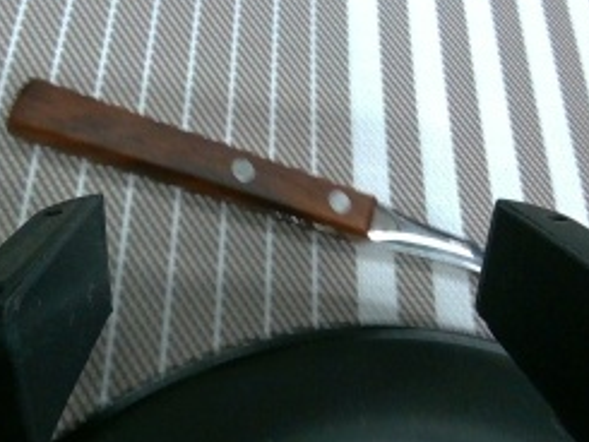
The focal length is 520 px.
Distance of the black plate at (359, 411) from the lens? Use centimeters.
11.2 centimeters
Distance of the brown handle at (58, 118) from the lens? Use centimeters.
13.4 centimeters
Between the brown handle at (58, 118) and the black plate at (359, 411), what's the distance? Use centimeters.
10.1 centimeters
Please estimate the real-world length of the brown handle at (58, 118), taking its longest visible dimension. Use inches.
3.8 inches
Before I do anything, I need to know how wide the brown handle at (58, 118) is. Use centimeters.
1.3 centimeters
